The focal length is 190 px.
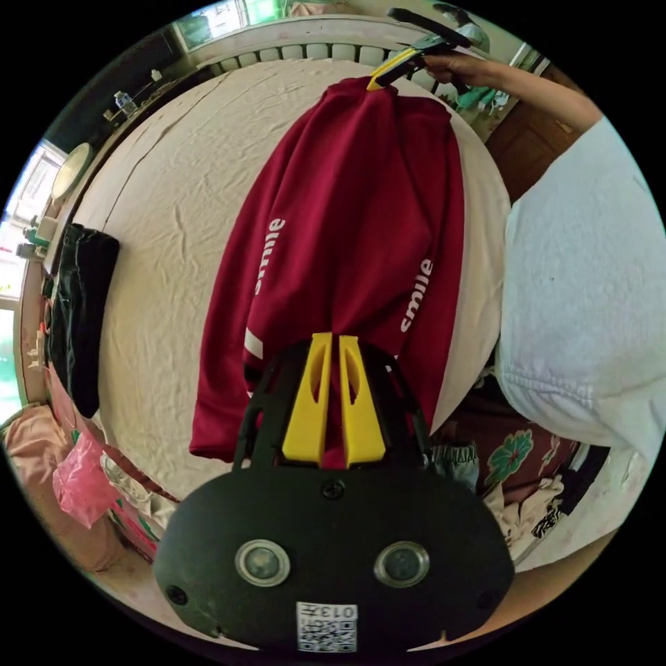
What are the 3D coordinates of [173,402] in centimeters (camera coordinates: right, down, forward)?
(-21.2, 8.3, 19.3)

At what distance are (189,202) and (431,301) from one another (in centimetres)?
34.8

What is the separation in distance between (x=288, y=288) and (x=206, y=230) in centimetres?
16.5

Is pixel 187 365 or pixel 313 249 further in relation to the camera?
pixel 187 365

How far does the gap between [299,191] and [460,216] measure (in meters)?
0.193

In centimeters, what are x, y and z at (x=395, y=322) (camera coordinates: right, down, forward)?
(5.8, -1.6, 18.3)

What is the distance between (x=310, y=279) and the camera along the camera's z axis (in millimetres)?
153

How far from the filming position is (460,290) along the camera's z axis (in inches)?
7.81

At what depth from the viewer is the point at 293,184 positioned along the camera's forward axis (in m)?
0.167

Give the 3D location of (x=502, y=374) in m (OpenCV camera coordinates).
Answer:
(0.236, 0.051, 0.214)

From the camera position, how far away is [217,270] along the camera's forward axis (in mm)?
195

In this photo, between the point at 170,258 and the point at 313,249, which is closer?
the point at 313,249

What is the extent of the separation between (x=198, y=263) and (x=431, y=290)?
0.895ft

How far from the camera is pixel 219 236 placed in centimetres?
19.4

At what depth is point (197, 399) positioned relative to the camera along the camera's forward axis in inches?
6.92

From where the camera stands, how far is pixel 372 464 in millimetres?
61

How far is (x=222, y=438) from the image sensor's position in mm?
162

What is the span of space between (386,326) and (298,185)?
17.5cm

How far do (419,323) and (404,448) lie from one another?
15.2cm

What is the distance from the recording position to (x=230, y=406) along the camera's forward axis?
0.179 meters
